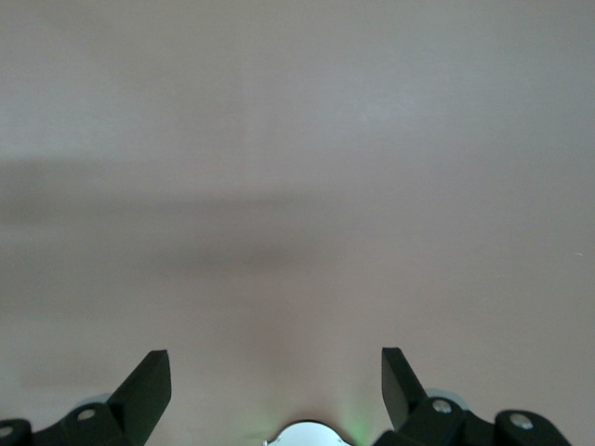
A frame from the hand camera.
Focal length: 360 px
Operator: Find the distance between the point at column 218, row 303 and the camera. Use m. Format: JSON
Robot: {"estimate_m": 0.689}
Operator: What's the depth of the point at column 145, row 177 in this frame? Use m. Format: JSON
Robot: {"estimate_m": 0.642}
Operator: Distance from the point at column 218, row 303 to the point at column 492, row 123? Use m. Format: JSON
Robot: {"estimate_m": 0.577}
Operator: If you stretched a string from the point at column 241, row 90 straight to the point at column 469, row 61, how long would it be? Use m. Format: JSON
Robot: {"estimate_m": 0.370}
